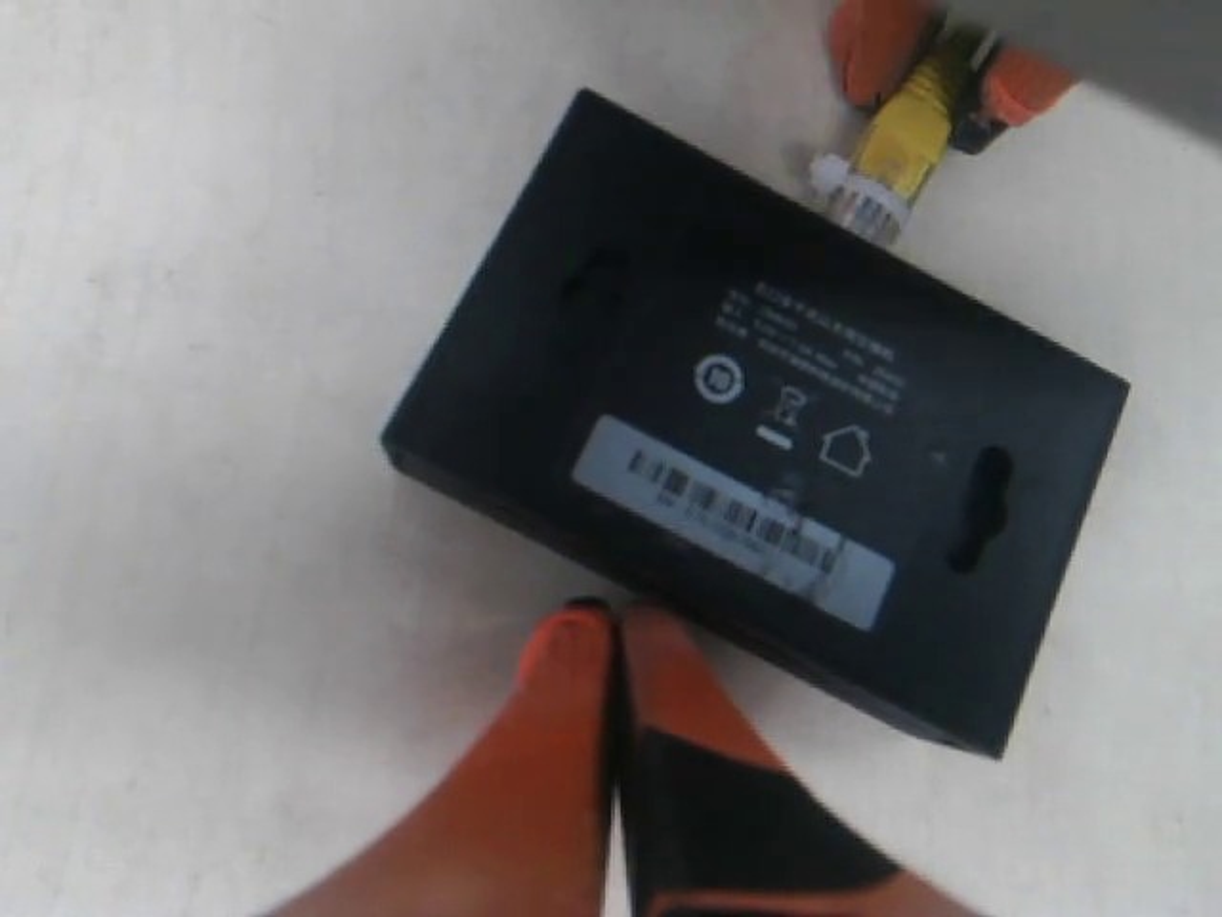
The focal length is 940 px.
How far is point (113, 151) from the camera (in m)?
0.133
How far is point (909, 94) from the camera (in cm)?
14.0
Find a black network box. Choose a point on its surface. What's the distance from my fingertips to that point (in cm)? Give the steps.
Where the fingertips would meet: pixel (620, 666), depth ~ 12.0 cm
Black network box: pixel (684, 383), depth ~ 11.6 cm
Ahead = object depth - fingertip depth = 11.6 - 12.0 = -0.4 cm
Right of the fingertips ~ 0.8 cm
Down from the fingertips ~ -3.6 cm
Total distance = sqrt(ahead**2 + right**2 + down**2) = sqrt((-0.4)**2 + 0.8**2 + (-3.6)**2) = 3.7 cm
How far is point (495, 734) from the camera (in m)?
0.084
